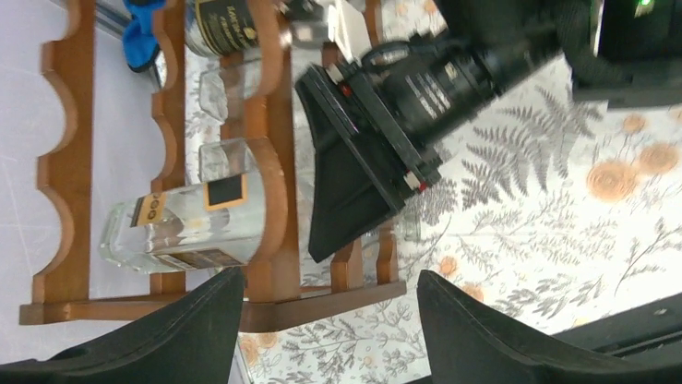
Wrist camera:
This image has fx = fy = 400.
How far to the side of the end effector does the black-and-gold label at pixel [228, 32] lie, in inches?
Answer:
5.3 left
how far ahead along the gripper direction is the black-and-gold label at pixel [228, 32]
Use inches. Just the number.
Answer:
16.3
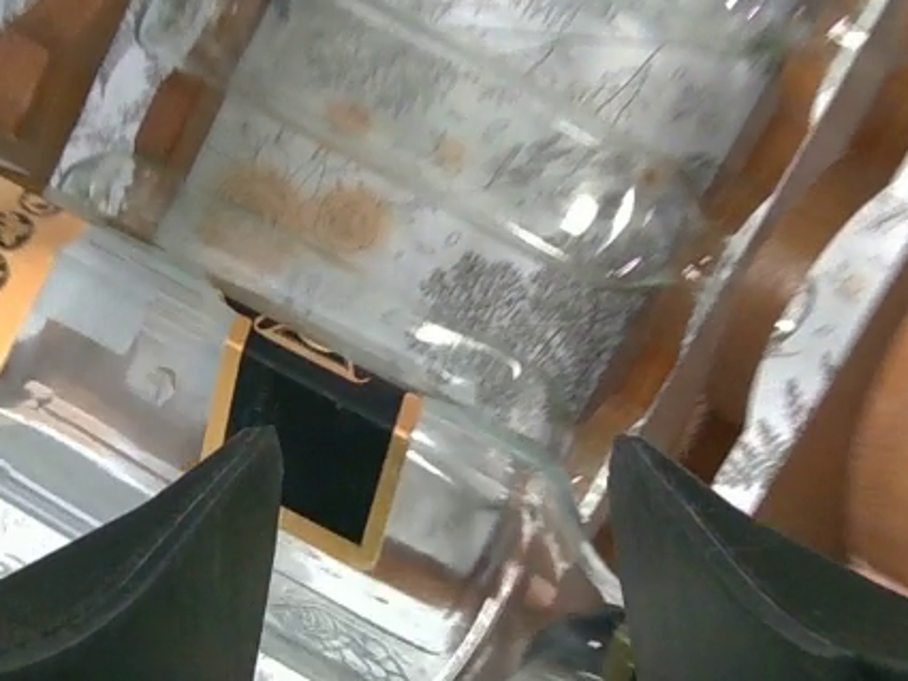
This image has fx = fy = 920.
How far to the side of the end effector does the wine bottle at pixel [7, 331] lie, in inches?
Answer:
3.8 left
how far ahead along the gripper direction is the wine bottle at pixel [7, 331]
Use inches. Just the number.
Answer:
1.8
